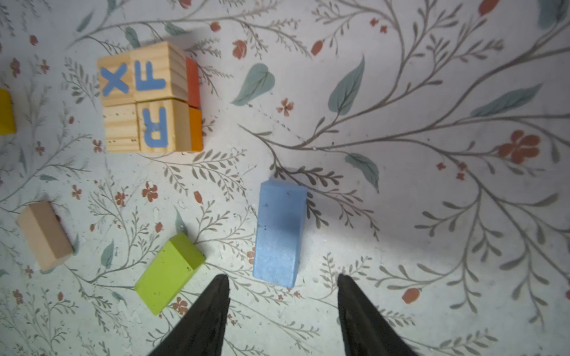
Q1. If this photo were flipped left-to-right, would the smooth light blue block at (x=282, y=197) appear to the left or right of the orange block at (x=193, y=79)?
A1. Left.

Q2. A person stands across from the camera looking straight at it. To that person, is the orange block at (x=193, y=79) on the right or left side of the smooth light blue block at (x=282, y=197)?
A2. Right.

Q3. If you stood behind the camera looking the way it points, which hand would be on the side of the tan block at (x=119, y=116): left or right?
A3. Left.

